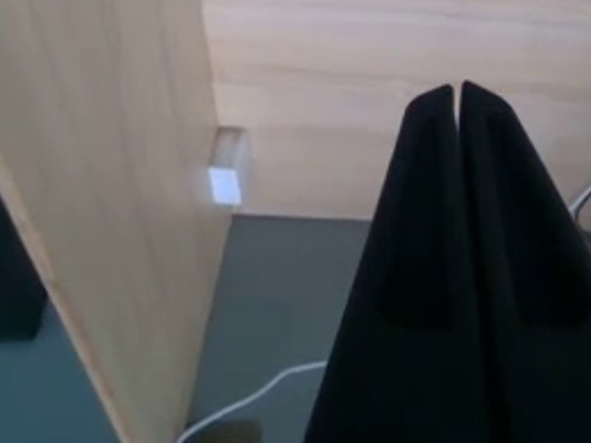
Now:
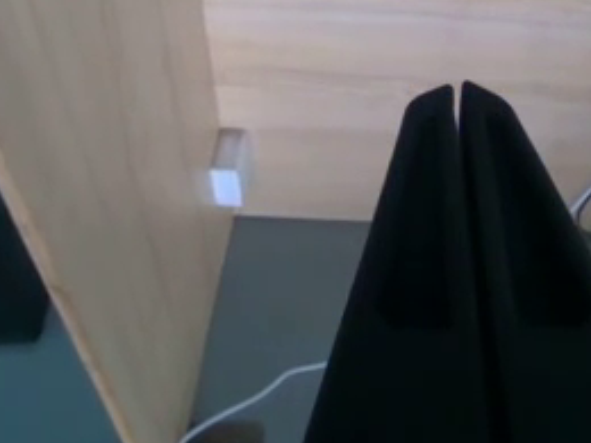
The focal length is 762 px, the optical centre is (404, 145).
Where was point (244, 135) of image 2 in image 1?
[243, 133]
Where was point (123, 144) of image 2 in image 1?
[122, 142]
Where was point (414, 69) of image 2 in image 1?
[414, 68]
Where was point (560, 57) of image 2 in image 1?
[559, 57]
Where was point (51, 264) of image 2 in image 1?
[49, 262]
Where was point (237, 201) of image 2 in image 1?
[236, 199]
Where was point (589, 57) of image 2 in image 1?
[589, 57]
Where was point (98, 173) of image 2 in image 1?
[97, 171]
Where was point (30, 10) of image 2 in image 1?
[29, 7]
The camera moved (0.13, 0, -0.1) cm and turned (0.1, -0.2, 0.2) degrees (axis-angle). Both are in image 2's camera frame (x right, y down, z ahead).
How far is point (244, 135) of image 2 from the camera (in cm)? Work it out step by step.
In image 1: (243, 133)
Lens distortion: small
With the camera's turn undone = (243, 133) rotated by (-0.1, 0.2, -0.2) degrees = (246, 135)
Parallax in x = 246 − 244 = 2 px, too small to triangulate
Estimated depth ≈ 108.2 cm
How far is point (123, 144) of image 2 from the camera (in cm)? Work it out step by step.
In image 1: (122, 142)
Lens distortion: small
With the camera's turn undone = (122, 142) rotated by (-0.1, 0.2, -0.2) degrees = (125, 144)
Parallax in x = 125 − 123 = 2 px, too small to triangulate
Estimated depth ≈ 66.6 cm
